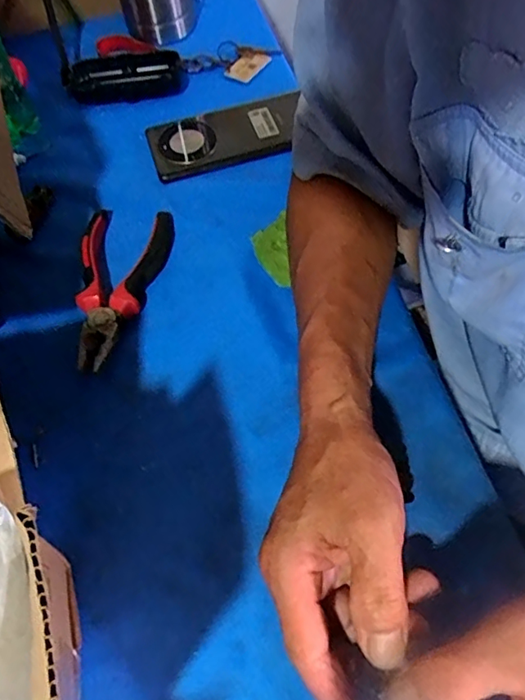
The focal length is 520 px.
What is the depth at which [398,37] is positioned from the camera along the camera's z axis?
0.255m

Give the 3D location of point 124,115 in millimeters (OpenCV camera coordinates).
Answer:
(-138, -234, 522)

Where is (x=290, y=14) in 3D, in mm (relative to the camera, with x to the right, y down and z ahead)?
(45, -537, 835)

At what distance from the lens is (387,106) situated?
0.954 ft

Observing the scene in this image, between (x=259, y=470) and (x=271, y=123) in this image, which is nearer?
(x=259, y=470)

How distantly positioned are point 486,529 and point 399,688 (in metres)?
0.124

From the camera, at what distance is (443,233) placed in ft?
0.969

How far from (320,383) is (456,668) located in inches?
5.81

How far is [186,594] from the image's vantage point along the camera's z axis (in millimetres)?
313

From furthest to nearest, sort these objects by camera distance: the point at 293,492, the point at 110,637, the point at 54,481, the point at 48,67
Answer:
1. the point at 48,67
2. the point at 54,481
3. the point at 110,637
4. the point at 293,492

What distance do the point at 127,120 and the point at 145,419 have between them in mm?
317

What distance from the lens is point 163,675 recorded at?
0.293 metres

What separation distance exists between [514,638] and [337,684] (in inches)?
3.27

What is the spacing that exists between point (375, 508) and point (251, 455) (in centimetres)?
12.1

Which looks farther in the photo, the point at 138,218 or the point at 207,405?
the point at 138,218

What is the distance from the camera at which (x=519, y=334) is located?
0.998 ft

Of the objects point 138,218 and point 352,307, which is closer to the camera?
point 352,307

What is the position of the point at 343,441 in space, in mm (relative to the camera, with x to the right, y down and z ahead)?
(42, 47, 267)

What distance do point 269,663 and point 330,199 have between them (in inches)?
11.31

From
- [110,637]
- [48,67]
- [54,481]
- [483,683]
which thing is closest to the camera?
[483,683]

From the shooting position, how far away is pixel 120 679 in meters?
0.293

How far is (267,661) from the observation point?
0.956 ft

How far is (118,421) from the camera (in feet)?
1.209
